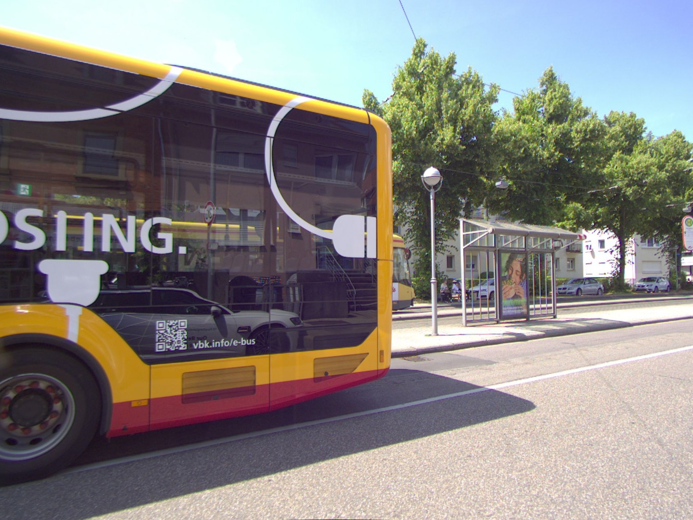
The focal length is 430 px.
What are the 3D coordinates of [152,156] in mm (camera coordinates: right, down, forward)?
(-1602, -820, 3496)

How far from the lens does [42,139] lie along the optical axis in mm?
3264

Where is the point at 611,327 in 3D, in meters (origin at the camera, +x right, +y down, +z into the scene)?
(6.85, 1.68, 11.14)

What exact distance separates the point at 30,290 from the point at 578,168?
107 feet

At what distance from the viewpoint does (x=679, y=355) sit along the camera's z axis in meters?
7.30

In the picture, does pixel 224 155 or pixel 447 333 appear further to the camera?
pixel 447 333

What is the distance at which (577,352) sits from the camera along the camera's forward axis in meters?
7.65

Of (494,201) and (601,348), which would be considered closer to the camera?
(601,348)

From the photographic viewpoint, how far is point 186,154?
12.5 feet

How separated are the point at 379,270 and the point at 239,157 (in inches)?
71.4

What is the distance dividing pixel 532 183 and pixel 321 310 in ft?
90.8

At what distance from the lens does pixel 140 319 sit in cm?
333

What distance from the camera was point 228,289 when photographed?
12.3 feet

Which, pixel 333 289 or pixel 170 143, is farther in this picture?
pixel 333 289

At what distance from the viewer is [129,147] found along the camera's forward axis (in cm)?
356

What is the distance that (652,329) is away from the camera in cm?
1060

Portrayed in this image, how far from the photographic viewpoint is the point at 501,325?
10.8 meters

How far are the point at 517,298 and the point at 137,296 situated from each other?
11.2m

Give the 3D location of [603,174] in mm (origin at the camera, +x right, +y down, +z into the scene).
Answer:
(16545, -5306, 27839)

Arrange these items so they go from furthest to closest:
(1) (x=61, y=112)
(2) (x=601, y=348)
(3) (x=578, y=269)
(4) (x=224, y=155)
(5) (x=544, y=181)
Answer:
(3) (x=578, y=269) > (5) (x=544, y=181) > (2) (x=601, y=348) > (4) (x=224, y=155) > (1) (x=61, y=112)

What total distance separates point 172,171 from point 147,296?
2.34 meters

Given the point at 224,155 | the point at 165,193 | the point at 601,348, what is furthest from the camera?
the point at 601,348

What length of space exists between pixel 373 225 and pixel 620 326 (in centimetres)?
970
